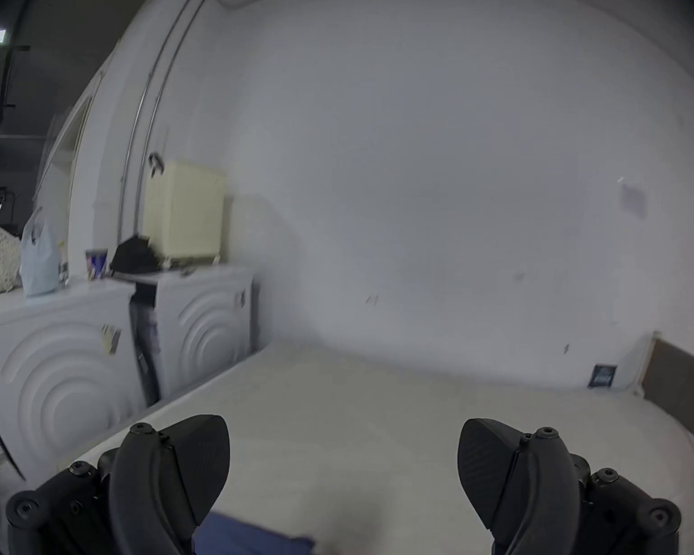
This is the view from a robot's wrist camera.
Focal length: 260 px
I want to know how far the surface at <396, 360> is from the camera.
1147 mm
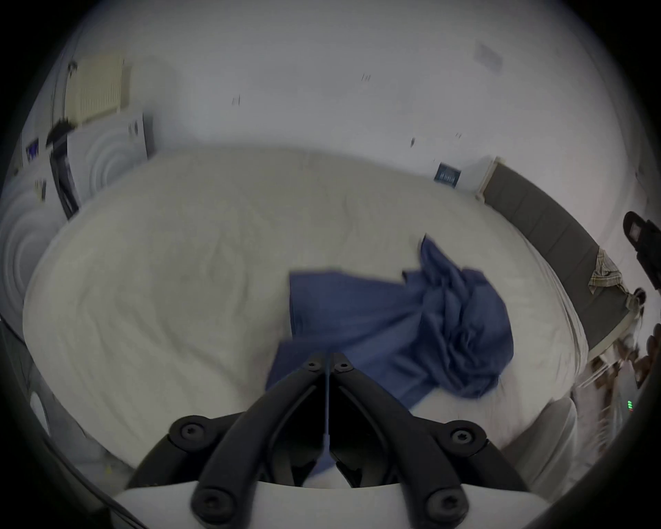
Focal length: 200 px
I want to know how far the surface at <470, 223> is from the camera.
606 mm
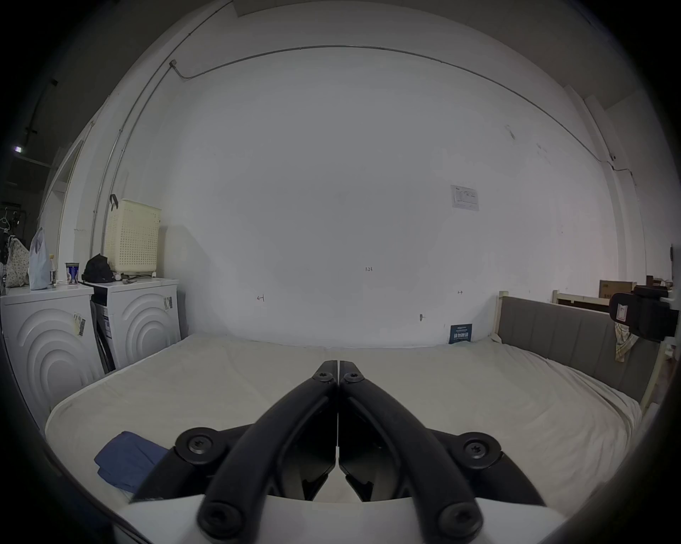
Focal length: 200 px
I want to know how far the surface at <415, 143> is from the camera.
1140 mm
